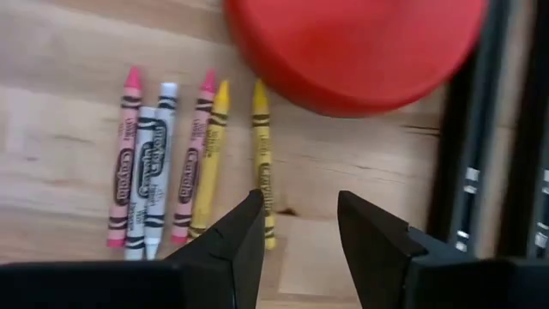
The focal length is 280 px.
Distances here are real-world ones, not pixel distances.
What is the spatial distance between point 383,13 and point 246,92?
82 millimetres

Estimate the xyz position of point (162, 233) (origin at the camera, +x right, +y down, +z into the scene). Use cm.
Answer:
(-6.2, 4.2, 14.7)

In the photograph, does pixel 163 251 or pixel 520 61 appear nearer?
pixel 163 251

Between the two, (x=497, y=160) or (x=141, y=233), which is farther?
(x=497, y=160)

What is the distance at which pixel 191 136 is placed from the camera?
0.488 feet

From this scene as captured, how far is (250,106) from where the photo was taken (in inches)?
6.17

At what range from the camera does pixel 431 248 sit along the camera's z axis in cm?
6.2

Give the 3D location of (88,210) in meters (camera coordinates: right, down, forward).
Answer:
(-0.099, 0.029, 0.143)

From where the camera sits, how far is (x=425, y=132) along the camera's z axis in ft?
0.573

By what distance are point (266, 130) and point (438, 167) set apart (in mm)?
112

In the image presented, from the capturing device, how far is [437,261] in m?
0.056

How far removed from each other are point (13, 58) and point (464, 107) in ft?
0.806

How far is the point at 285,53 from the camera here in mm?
134

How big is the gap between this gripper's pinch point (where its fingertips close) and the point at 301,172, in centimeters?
5.3

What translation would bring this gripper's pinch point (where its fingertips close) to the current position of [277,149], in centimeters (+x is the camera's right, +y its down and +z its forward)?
(-1.2, -2.1, 5.0)

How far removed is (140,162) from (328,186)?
104mm

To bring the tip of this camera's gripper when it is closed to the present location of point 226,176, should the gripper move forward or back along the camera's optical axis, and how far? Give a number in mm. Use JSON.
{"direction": "forward", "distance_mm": 45}

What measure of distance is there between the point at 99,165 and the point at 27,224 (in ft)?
0.147

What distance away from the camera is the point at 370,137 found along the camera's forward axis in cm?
16.9

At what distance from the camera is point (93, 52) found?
143mm

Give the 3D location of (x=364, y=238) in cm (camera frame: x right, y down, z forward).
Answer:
(2.4, 2.4, 8.0)

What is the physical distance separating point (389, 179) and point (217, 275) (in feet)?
0.484

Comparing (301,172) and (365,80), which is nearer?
(365,80)

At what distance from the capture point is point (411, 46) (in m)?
0.143

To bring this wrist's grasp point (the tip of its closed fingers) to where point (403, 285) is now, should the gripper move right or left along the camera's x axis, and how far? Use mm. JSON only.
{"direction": "right", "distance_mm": 17}
